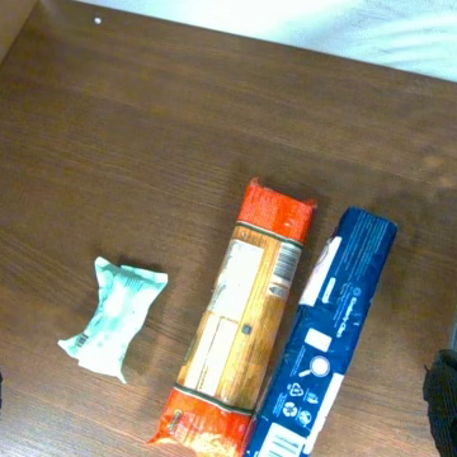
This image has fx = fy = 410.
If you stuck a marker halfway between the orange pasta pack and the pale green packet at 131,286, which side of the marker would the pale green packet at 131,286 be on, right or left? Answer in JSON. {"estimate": "left"}
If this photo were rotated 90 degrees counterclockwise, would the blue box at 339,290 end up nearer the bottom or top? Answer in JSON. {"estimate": "top"}
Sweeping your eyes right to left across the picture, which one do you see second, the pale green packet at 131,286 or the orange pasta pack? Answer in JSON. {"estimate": "the pale green packet"}
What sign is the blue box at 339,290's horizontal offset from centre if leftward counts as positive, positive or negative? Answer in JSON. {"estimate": "negative"}
